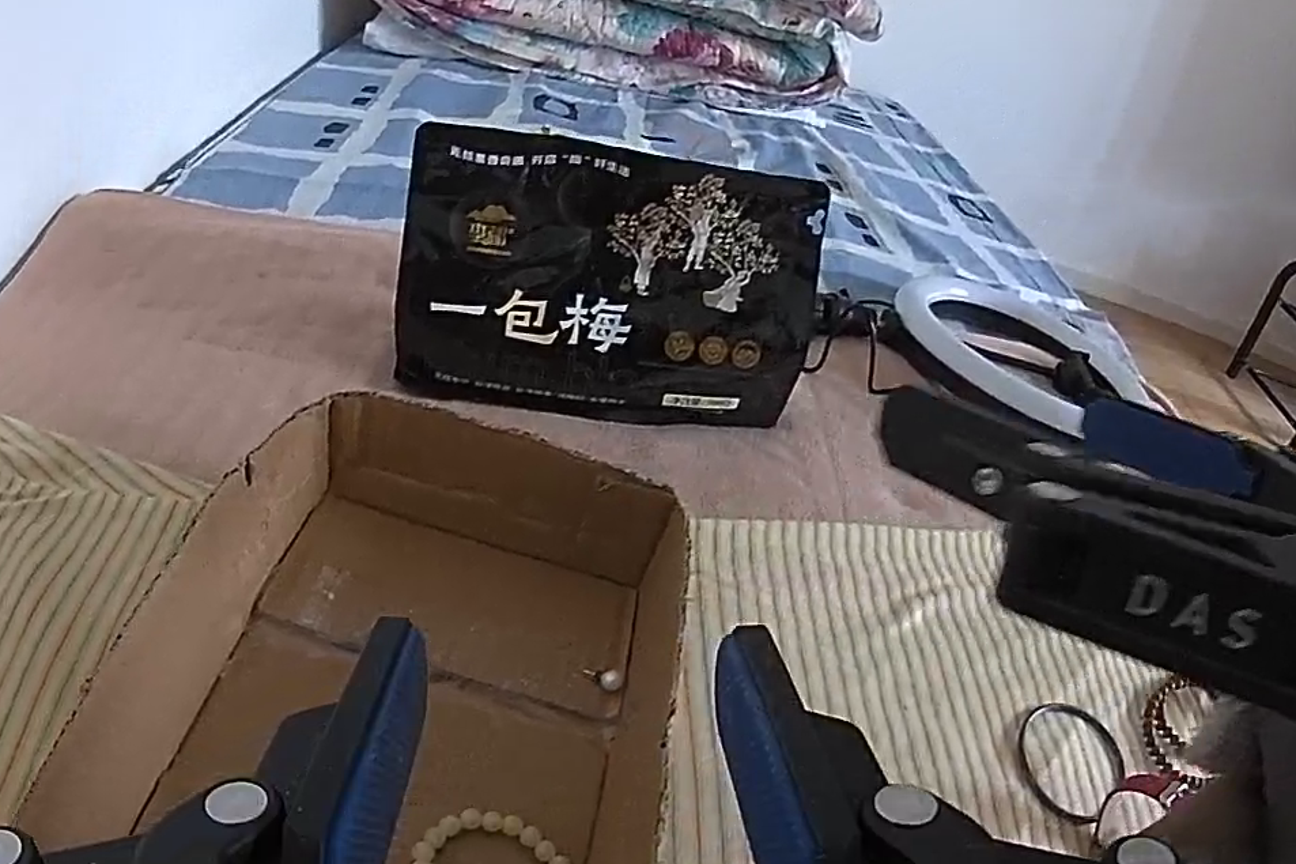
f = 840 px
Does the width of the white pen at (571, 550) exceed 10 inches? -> Not in view.
Point to a black snack bag. -> (611, 275)
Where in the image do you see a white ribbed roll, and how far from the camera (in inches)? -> Not in this picture.
